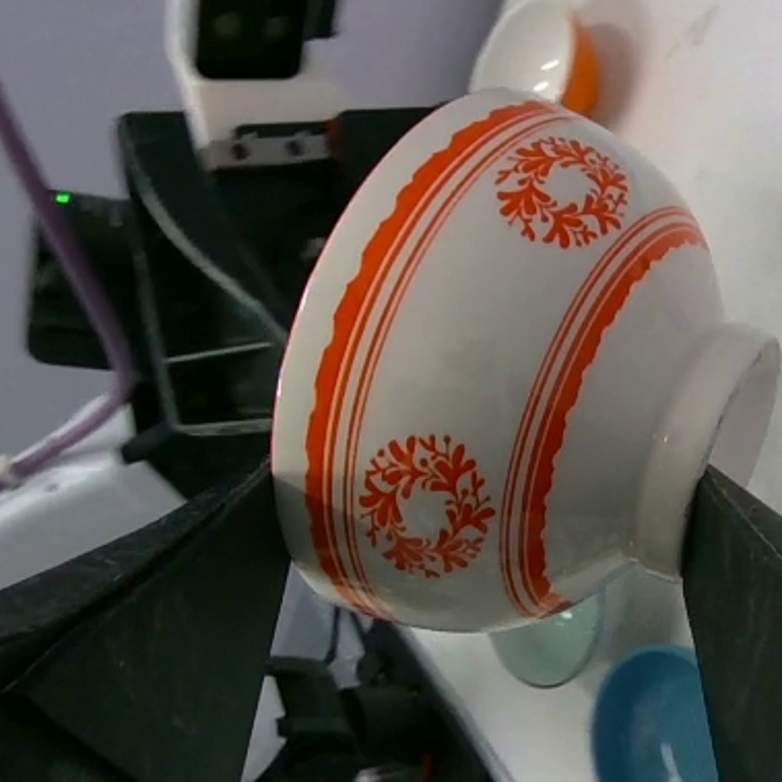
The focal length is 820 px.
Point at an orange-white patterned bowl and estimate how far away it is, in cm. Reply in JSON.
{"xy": [512, 384], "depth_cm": 12.4}
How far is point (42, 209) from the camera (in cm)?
30.3
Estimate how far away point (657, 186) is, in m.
0.149
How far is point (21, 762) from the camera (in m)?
0.068
